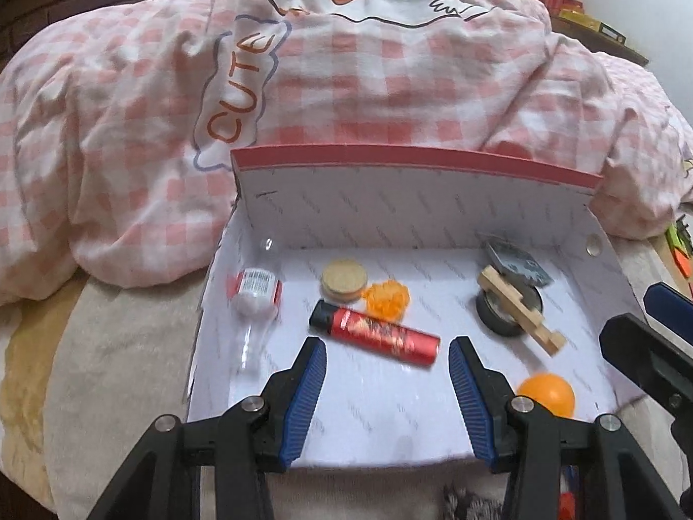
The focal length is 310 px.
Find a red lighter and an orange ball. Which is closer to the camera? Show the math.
Red lighter: pixel (377, 333), depth ≈ 18.5 cm
Orange ball: pixel (547, 395), depth ≈ 14.3 cm
Depths: 14.3 < 18.5
Closer: orange ball
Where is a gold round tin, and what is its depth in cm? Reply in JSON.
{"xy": [344, 279], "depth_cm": 20.7}
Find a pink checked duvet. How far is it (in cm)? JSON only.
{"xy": [379, 70], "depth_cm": 18.5}
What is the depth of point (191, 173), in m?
0.19
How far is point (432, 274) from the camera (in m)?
0.23
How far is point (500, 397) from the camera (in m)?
0.08
